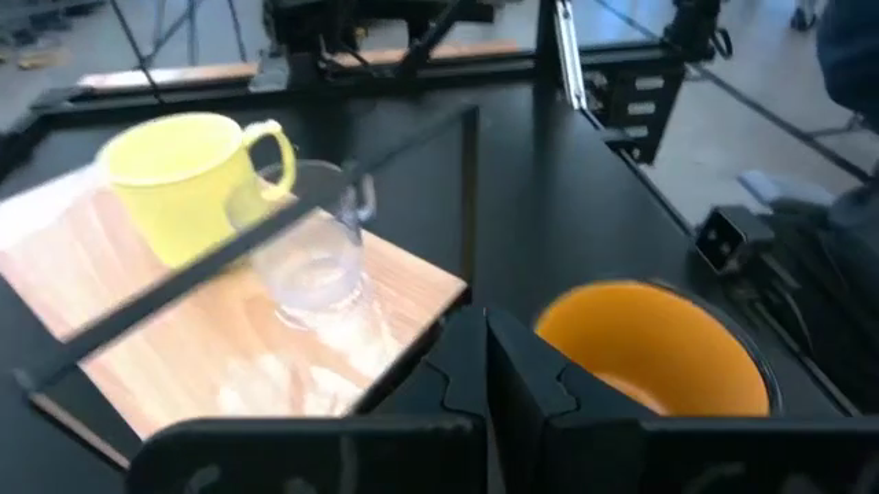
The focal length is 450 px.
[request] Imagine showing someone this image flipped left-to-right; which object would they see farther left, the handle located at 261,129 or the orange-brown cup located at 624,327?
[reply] the orange-brown cup
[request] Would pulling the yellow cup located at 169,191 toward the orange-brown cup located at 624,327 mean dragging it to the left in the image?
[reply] no
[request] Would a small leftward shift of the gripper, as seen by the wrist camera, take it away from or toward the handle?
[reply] toward
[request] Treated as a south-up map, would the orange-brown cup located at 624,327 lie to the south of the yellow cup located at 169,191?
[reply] no
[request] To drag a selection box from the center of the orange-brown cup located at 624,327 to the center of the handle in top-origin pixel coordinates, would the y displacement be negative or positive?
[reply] negative
